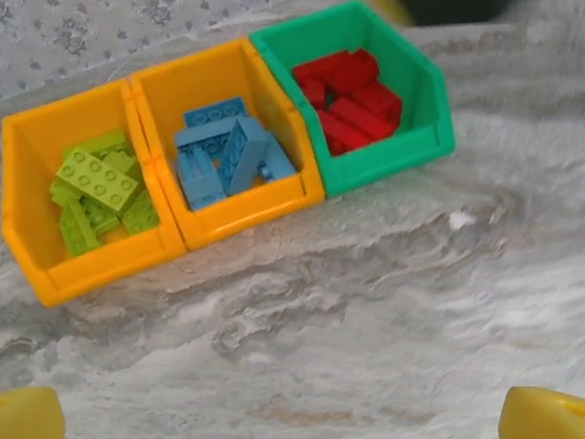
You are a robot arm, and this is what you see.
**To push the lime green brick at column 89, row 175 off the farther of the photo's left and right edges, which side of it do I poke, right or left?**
left

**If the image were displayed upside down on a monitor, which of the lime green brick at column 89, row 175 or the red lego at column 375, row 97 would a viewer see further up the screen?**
the lime green brick

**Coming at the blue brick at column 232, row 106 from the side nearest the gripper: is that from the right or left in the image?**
right

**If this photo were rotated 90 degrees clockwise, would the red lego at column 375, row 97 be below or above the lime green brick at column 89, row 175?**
below

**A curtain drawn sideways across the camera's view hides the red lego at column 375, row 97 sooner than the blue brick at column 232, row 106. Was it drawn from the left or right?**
right

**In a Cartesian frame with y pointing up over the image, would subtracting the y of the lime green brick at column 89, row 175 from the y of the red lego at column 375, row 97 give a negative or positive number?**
positive

